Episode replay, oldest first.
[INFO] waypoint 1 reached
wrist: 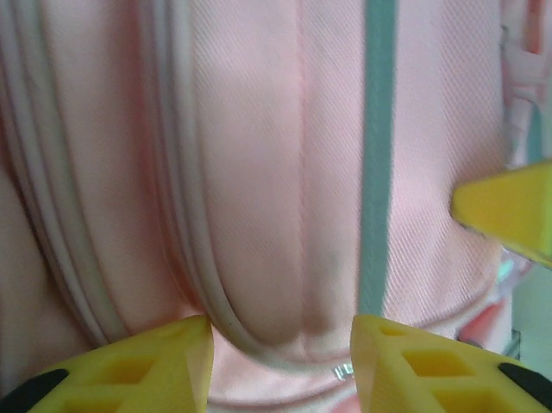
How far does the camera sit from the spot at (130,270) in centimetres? 8.3 centimeters
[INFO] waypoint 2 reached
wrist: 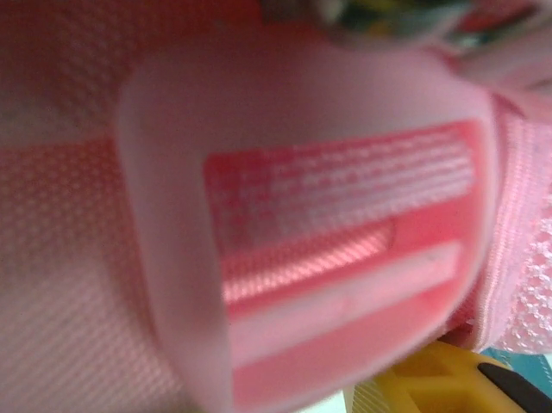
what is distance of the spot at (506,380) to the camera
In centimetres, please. 5.8 centimeters
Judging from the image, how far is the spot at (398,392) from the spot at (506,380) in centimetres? 2.0 centimeters
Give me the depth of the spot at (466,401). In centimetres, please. 5.9 centimeters
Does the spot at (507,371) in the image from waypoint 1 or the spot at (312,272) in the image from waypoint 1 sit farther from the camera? The spot at (312,272) in the image from waypoint 1
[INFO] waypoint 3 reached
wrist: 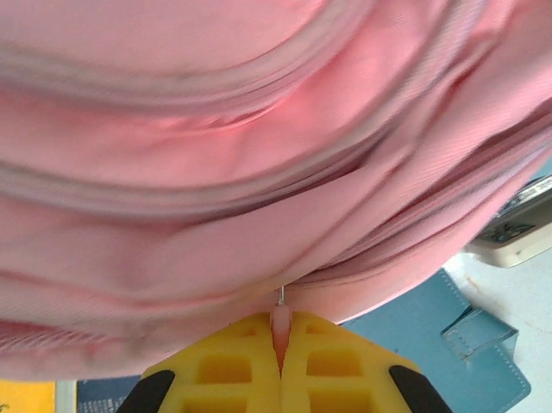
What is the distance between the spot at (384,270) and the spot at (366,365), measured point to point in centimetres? 4.3 centimeters
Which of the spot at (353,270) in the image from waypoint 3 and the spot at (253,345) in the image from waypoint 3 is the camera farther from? The spot at (353,270) in the image from waypoint 3
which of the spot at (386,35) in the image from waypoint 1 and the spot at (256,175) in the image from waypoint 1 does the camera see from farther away The spot at (386,35) in the image from waypoint 1
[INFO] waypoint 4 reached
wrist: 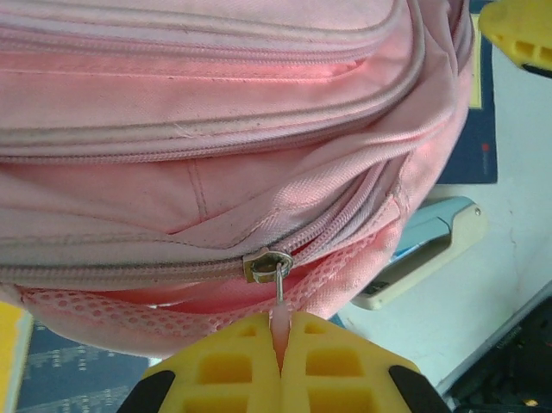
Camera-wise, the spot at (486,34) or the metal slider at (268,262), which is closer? The metal slider at (268,262)
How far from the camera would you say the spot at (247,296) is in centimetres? 10.9 centimeters
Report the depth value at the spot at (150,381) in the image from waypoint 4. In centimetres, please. 6.0 centimeters
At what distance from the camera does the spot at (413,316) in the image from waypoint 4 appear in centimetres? 33.9 centimeters
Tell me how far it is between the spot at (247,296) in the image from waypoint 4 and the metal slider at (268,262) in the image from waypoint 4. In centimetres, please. 1.7 centimeters
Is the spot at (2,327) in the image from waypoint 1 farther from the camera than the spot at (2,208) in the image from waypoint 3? No
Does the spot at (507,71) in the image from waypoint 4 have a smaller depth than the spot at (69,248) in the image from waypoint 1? No
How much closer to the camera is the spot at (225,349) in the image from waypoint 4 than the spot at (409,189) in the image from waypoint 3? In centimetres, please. 2.5 centimeters
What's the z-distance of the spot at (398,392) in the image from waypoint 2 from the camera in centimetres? 5.6 centimeters
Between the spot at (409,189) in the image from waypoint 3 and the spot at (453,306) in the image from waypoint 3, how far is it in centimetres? 14.0 centimeters
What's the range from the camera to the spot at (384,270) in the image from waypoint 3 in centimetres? 10.4 centimeters
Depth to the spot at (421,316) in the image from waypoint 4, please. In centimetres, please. 34.3 centimeters
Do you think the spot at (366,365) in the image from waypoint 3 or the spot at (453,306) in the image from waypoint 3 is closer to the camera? The spot at (366,365) in the image from waypoint 3
